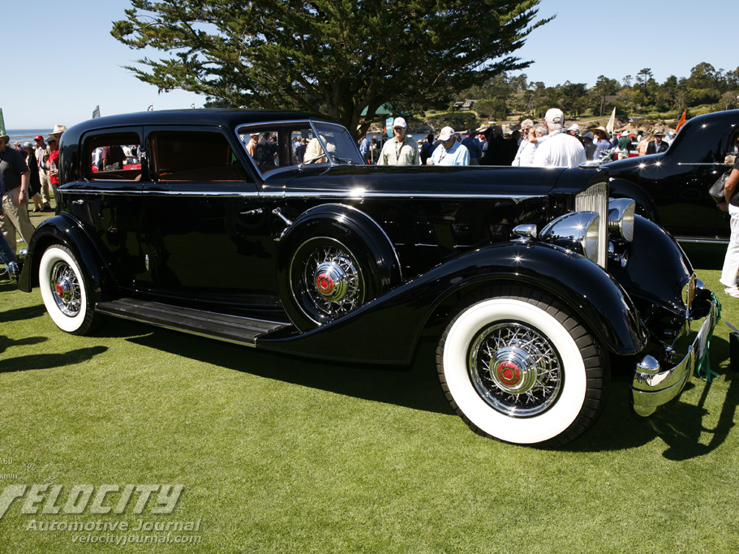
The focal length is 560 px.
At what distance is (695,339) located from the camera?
291 centimetres

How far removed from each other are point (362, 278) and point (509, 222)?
3.11 feet

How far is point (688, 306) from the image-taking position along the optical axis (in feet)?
11.0

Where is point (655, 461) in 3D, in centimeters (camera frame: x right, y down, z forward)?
(138, 89, 271)

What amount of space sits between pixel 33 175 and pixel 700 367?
14.0 metres

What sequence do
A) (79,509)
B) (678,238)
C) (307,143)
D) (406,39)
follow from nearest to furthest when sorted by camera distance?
(79,509), (307,143), (678,238), (406,39)

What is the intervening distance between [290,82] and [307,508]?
2221cm

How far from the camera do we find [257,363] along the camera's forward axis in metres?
4.15

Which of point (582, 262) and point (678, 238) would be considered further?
point (678, 238)

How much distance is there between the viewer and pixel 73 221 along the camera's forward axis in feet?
15.6

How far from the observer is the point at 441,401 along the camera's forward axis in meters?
3.45

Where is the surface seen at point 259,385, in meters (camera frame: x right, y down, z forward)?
(-0.74, 0.73, 3.74)

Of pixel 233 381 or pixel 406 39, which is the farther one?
pixel 406 39

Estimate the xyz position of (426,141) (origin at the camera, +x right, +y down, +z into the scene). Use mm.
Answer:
(1702, -4062, 16713)

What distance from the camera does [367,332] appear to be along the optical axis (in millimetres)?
3123

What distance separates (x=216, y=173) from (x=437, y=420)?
7.94 feet

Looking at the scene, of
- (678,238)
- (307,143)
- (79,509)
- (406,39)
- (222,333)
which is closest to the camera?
(79,509)

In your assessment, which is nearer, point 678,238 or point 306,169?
point 306,169

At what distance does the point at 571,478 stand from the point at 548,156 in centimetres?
401

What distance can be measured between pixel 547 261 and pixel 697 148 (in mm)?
5174

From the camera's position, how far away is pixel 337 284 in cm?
354

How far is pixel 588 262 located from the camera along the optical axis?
2689mm

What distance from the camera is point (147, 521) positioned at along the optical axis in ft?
7.78
